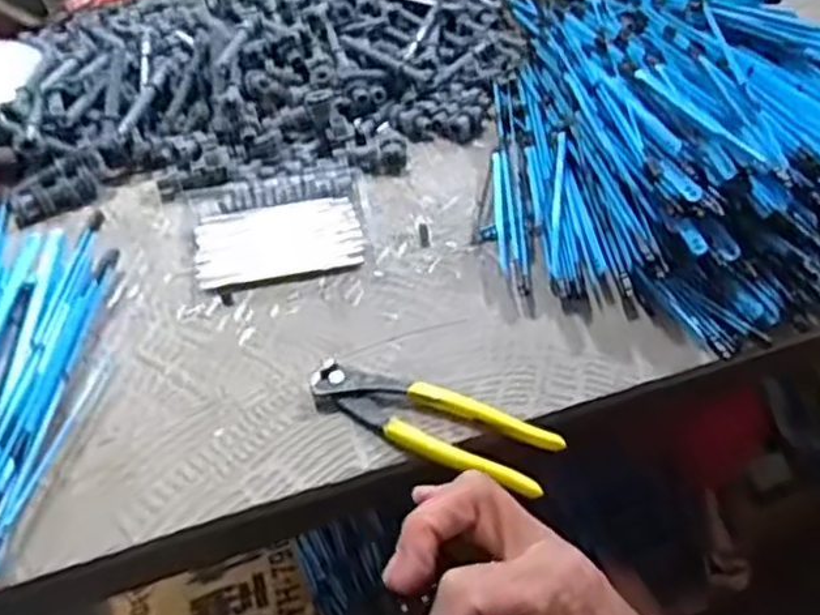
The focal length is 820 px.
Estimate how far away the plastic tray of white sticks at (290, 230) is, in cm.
65.9
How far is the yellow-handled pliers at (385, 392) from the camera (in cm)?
53.0
